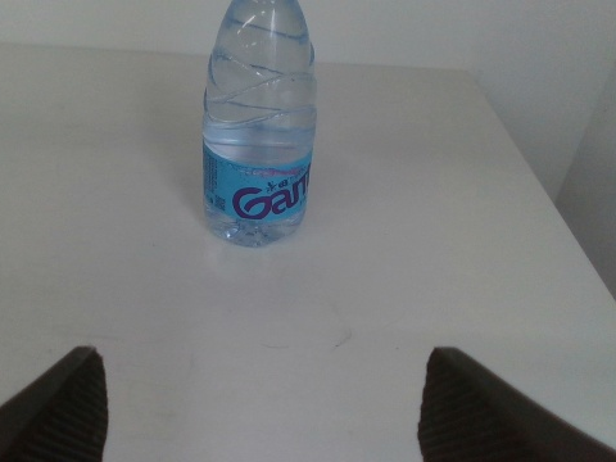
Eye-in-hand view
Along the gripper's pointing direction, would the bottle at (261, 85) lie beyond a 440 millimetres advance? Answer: no
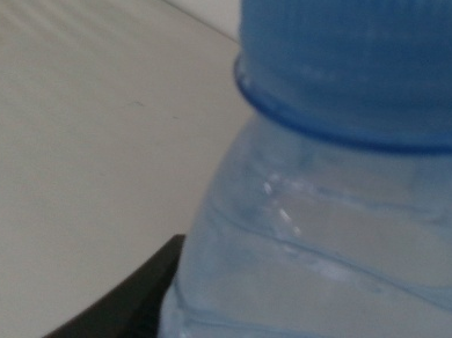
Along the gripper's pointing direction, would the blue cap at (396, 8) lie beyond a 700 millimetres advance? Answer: no
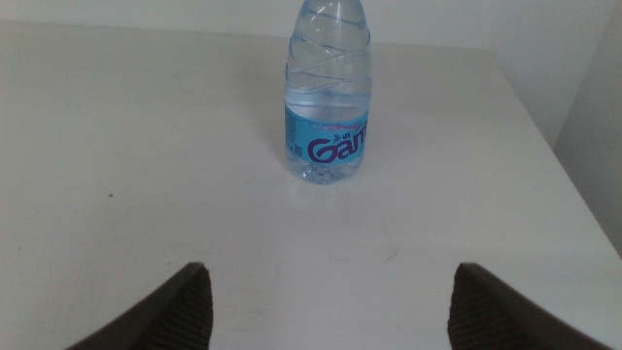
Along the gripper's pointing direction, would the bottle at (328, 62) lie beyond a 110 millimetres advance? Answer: yes
